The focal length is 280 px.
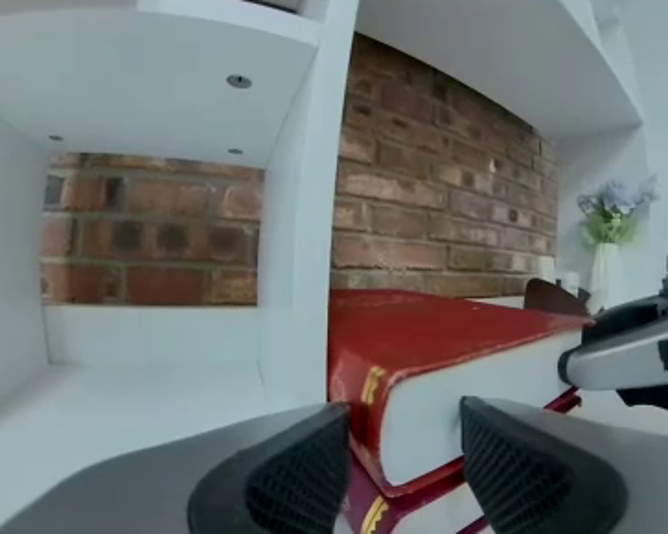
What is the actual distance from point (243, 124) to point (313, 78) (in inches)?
4.68

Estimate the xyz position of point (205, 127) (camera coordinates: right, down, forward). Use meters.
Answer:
(-0.113, -0.116, 0.224)

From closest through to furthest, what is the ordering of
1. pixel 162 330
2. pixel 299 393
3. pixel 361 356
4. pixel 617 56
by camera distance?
1. pixel 361 356
2. pixel 299 393
3. pixel 162 330
4. pixel 617 56

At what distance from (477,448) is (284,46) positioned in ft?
0.624

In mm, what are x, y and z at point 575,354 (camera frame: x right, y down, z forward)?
(128, 49, 110)

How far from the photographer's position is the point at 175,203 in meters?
0.375

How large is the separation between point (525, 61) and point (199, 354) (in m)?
0.652

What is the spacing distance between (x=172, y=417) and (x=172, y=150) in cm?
25.5

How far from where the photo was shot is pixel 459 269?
1.764 ft

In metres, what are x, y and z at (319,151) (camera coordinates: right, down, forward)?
(-0.008, -0.050, 0.119)

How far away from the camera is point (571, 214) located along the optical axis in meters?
0.529

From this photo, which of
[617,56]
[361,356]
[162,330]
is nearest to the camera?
[361,356]

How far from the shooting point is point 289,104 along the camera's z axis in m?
0.176

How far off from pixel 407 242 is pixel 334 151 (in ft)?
1.299

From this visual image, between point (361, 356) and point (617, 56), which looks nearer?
point (361, 356)

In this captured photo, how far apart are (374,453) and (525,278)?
0.723 metres

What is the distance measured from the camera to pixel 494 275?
1.892ft

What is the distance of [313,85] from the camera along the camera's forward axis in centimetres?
11.8

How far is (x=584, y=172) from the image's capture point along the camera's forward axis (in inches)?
19.38

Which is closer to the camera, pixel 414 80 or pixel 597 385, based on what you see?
pixel 597 385

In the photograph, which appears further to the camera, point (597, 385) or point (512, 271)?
point (512, 271)

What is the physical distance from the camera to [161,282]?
37.4 centimetres

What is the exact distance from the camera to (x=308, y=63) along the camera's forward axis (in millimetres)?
132
